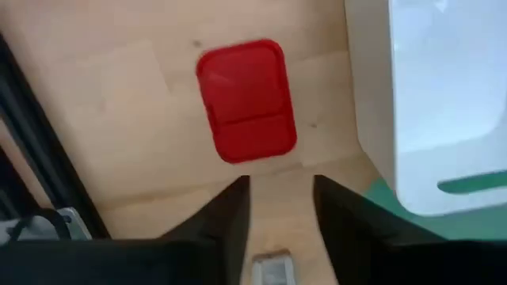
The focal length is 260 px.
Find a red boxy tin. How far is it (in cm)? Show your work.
Location: (246, 98)
Edge pixels: (236, 44), (259, 158)
Span in pixels = √((259 - 236)² + (158 - 44)²) = 116 px
Actual span ≈ 6.5 cm
Distance from the camera = focal length × actual span / span in pixels = 260 × 6.5 / 116 = 14.6 cm
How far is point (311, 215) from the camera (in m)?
0.261
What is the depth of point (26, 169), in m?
0.237
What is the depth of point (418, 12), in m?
0.199
